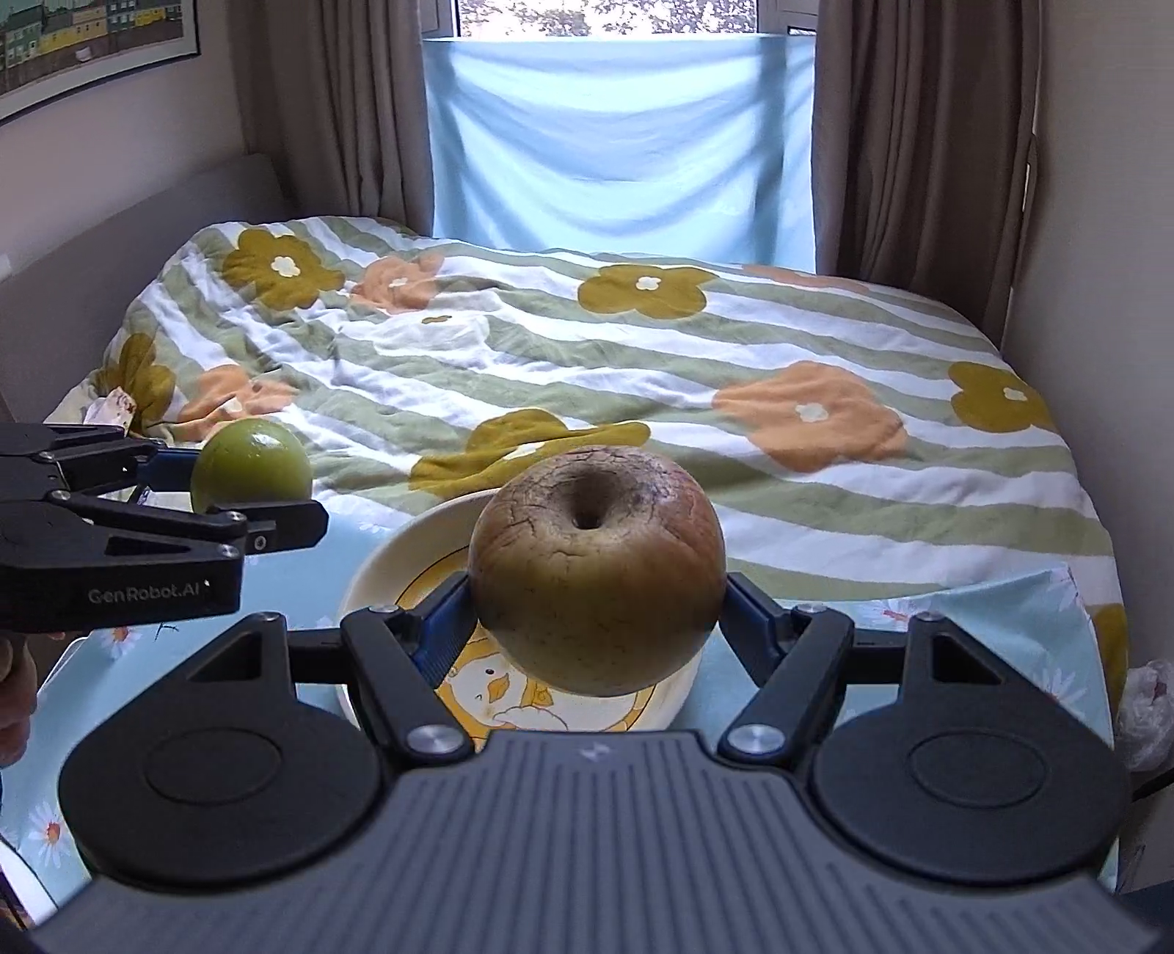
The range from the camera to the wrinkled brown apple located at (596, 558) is 11.1 cm.
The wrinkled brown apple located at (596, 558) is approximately 5.8 cm in width.
